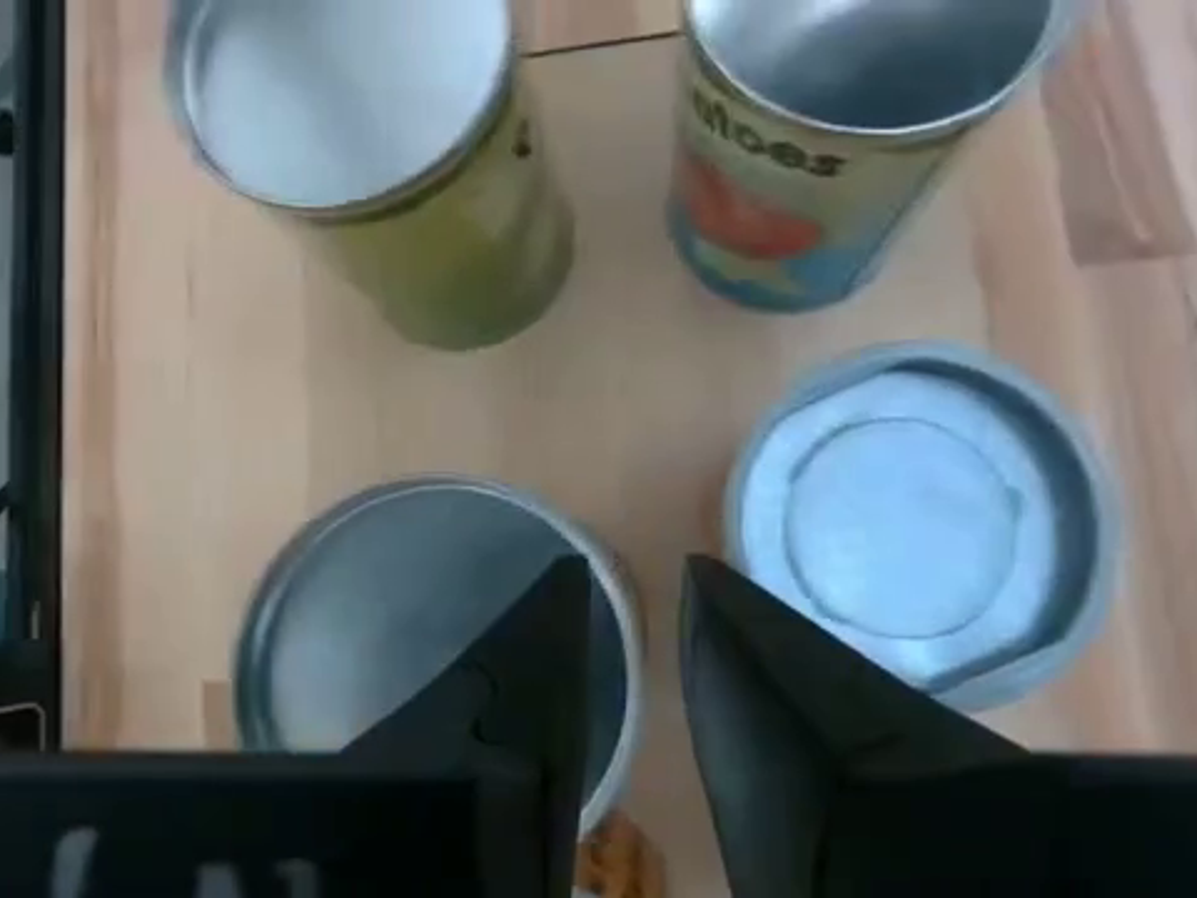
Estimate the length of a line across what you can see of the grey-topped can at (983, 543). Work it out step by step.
Real span ≈ 6.4 cm
Opposite edges: (782, 403), (1099, 624)
Span in the image = sqrt((1099 - 782)^2 + (624 - 403)^2) = 386 px
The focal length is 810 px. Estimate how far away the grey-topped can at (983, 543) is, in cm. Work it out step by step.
Depth = focal length * real span / span in the image = 810 * 6.4 / 386 = 13.4 cm
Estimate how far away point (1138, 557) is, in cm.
25.3
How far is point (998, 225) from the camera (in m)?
0.273
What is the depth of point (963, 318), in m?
0.257
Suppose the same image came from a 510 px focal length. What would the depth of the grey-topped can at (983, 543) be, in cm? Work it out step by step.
Depth = focal length * real span / span in the image = 510 * 6.4 / 386 = 8.5 cm
